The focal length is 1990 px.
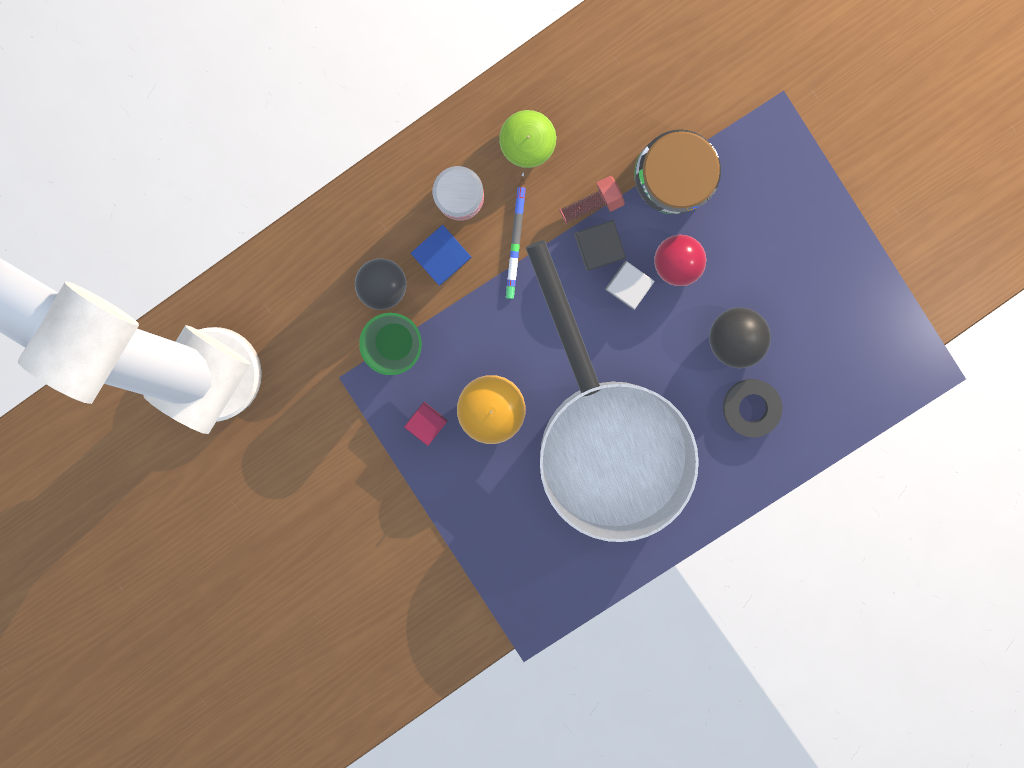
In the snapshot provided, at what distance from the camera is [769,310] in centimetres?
222.0

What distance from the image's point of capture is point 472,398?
2.159 m

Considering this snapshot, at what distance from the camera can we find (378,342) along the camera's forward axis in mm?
2214

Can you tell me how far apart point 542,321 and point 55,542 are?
59.8 centimetres

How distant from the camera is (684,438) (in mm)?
2208

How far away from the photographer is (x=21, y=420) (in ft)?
7.291

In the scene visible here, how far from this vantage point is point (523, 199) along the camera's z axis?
7.229 feet

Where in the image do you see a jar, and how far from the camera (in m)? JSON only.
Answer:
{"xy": [677, 172], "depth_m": 2.115}

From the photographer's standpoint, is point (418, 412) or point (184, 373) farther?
point (418, 412)

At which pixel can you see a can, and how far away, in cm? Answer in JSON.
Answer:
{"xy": [458, 193], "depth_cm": 207.9}

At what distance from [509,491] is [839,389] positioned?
386mm

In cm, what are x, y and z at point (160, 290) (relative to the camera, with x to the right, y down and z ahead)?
(-50.5, -13.4, 286.5)

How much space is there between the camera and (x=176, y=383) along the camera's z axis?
1987 mm

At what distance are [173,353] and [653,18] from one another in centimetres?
65.9

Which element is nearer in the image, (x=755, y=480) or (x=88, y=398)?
(x=88, y=398)

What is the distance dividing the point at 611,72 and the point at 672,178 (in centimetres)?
16.8

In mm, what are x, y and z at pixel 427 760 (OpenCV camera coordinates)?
(-123, 548, 2903)

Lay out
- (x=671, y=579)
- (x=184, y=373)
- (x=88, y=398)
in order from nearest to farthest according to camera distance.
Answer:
(x=88, y=398) → (x=184, y=373) → (x=671, y=579)

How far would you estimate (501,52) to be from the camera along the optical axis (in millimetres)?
2851
